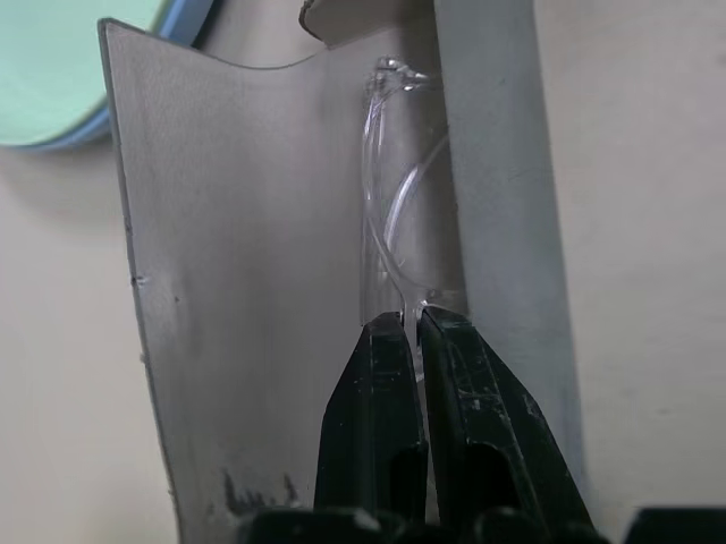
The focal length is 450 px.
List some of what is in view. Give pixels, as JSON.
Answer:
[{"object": "glasses", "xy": [391, 215]}]

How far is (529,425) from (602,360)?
0.149 ft

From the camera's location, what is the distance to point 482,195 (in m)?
0.096

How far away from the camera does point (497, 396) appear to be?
0.222 ft

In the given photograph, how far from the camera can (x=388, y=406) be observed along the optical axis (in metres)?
0.067

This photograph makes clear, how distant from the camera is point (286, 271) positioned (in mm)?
136

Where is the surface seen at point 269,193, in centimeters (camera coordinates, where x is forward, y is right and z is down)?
(13.6, -2.9, -2.4)

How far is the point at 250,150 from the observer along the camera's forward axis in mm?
135

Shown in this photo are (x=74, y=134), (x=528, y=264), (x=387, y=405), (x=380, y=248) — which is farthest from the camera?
(x=74, y=134)

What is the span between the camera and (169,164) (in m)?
0.113

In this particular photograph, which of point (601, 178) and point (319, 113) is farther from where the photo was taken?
point (319, 113)

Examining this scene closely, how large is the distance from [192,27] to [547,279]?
0.149m

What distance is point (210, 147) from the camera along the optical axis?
125 millimetres

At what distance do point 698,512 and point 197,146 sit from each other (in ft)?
0.408

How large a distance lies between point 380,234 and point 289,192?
0.108 feet

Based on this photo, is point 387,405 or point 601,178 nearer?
point 387,405

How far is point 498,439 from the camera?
0.203ft

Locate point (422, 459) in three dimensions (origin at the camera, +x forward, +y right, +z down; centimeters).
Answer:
(6.4, 0.8, 2.6)
